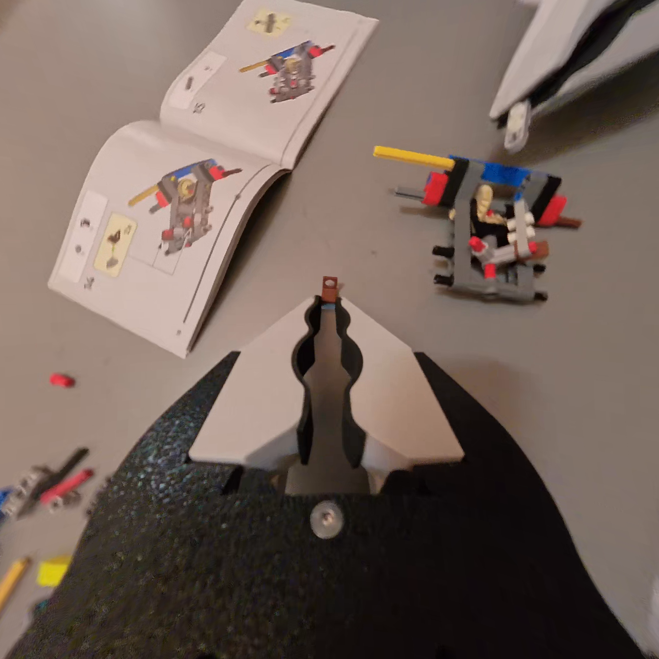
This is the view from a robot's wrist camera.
(1) If you measured straight from the surface at (626, 566) to the surface at (32, 553) with a ruler, what would you get in millimeters? Number only.
Solution: 274
(2) Say the depth of the surface at (34, 289). Give it in millimeters. Number only.
Solution: 170
(3) which is nearer, the surface at (149, 26) or the surface at (32, 553)
Solution: surface at (32, 553)
(4) Camera-to-surface at (278, 115) range in millimeters? Number only.
Solution: 180
(5) Next, the distance between the surface at (149, 26) and the surface at (34, 289). Give it in millimeters. Number only.
Solution: 219
